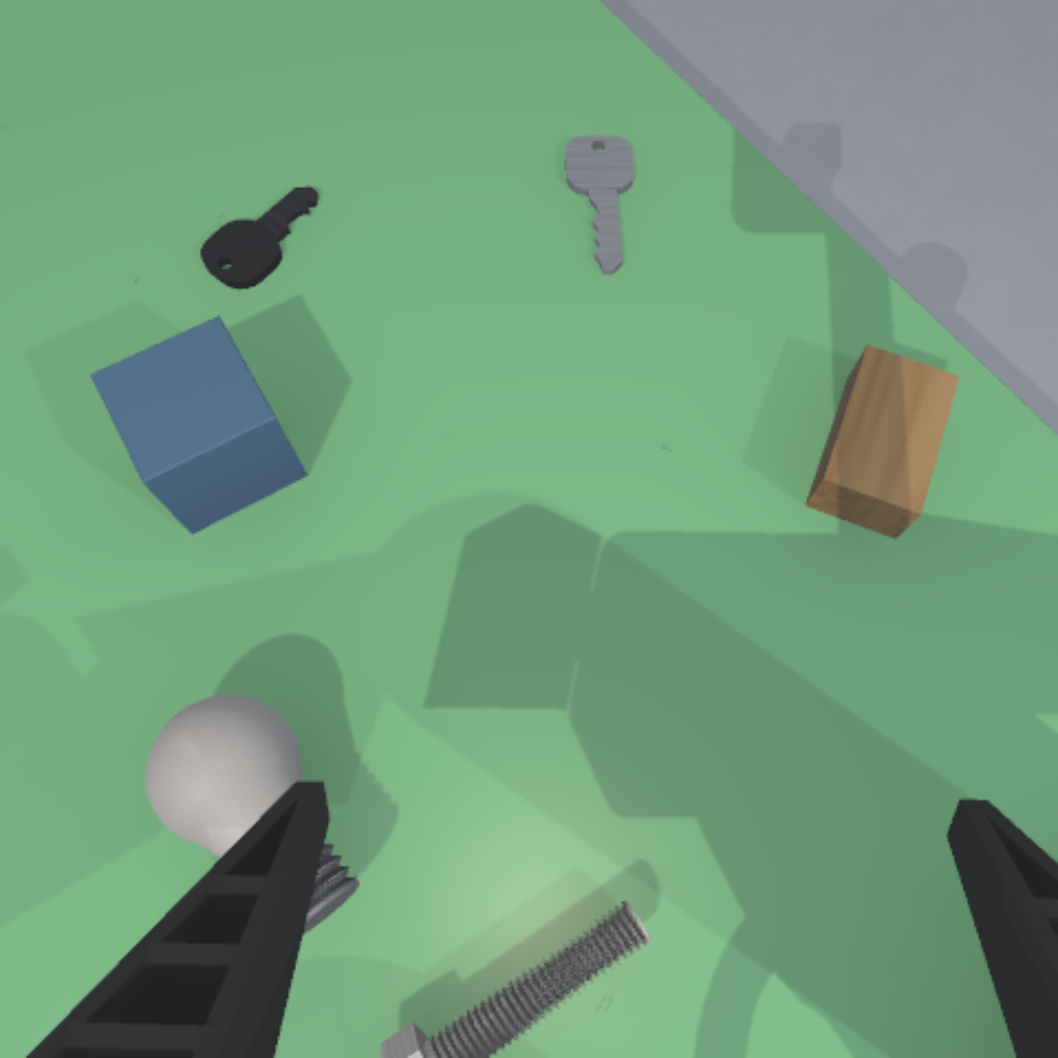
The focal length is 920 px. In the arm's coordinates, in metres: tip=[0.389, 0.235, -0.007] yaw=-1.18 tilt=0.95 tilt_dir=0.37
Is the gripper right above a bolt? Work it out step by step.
Bolt: pixel (525, 997)
Going straight down, the gripper lands at: (599, 843)
Offset right in the picture ≈ -0.015 m
Offset up in the picture ≈ -0.029 m
Picture right, in the arm's axes = (cos(yaw), sin(yaw)) = (cos(-1.18), sin(-1.18)) = (0.381, -0.925)
Picture up, in the arm's axes = (-sin(yaw), cos(yaw)) = (0.925, 0.381)
Move = offset right × picture right + offset up × picture up = -0.015 × (0.381, -0.925) + (-0.029) × (0.925, 0.381) = (-0.033, 0.003) m
Target = tip + move = (0.389, 0.235) + (-0.033, 0.003) = (0.356, 0.238) m
Distance to move = √((-0.033)² + 0.003²) = 0.033 m
Lined up (within 0.02 m)? 0.033 ≥ 0.02, so no
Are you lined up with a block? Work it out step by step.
Block: pixel (884, 441)
Going straight down, the gripper lands at: (599, 843)
Offset right in the picture ≈ 0.067 m
Offset up in the picture ≈ 0.092 m
Picture right, in the arm's axes = (cos(yaw), sin(yaw)) = (cos(-1.18), sin(-1.18)) = (0.381, -0.925)
Picture up, in the arm's axes = (-sin(yaw), cos(yaw)) = (0.925, 0.381)
Move = offset right × picture right + offset up × picture up = 0.067 × (0.381, -0.925) + 0.092 × (0.925, 0.381) = (0.111, -0.027) m
Target = tip + move = (0.389, 0.235) + (0.111, -0.027) = (0.500, 0.208) m
Distance to move = √(0.111² + (-0.027)²) = 0.114 m
Lined up (within 0.02 m)? 0.114 ≥ 0.02, so no
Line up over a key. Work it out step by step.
Key: pixel (602, 188)
Going straight down, the gripper lands at: (599, 843)
Offset right in the picture ≈ 0.000 m
Offset up in the picture ≈ 0.178 m
Picture right, in the arm's axes = (cos(yaw), sin(yaw)) = (cos(-1.18), sin(-1.18)) = (0.381, -0.925)
Picture up, in the arm's axes = (-sin(yaw), cos(yaw)) = (0.925, 0.381)
Move = offset right × picture right + offset up × picture up = 0.000 × (0.381, -0.925) + 0.178 × (0.925, 0.381) = (0.165, 0.068) m
Target = tip + move = (0.389, 0.235) + (0.165, 0.068) = (0.554, 0.303) m
Distance to move = √(0.165² + 0.068²) = 0.178 m
Lined up already (within 0.02 m)? 0.178 ≥ 0.02, so no
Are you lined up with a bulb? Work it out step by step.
Bulb: pixel (232, 783)
Going straight down, the gripper lands at: (599, 843)
Offset right in the picture ≈ -0.072 m
Offset up in the picture ≈ 0.008 m
Picture right, in the arm's axes = (cos(yaw), sin(yaw)) = (cos(-1.18), sin(-1.18)) = (0.381, -0.925)
Picture up, in the arm's axes = (-sin(yaw), cos(yaw)) = (0.925, 0.381)
Move = offset right × picture right + offset up × picture up = -0.072 × (0.381, -0.925) + 0.008 × (0.925, 0.381) = (-0.020, 0.070) m
Target = tip + move = (0.389, 0.235) + (-0.020, 0.070) = (0.369, 0.305) m
Distance to move = √((-0.020)² + 0.070²) = 0.073 m
Lined up (within 0.02 m)? 0.073 ≥ 0.02, so no
